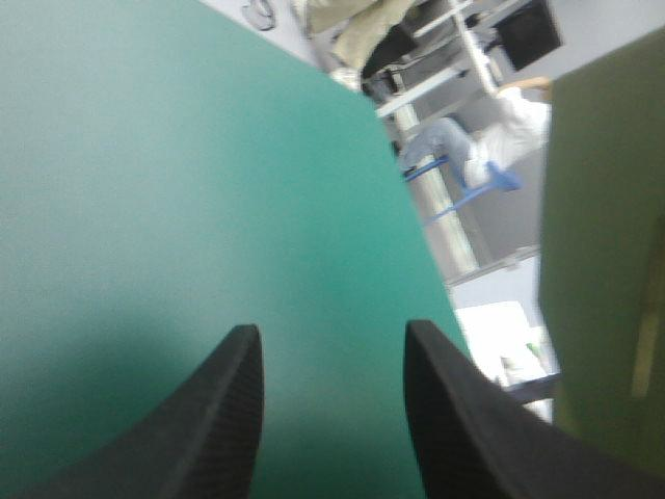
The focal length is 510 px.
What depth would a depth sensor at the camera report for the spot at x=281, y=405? I'd say 35.4 centimeters.
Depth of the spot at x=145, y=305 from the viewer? 29.4 centimeters or so.
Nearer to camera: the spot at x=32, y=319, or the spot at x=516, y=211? The closer one is the spot at x=32, y=319.
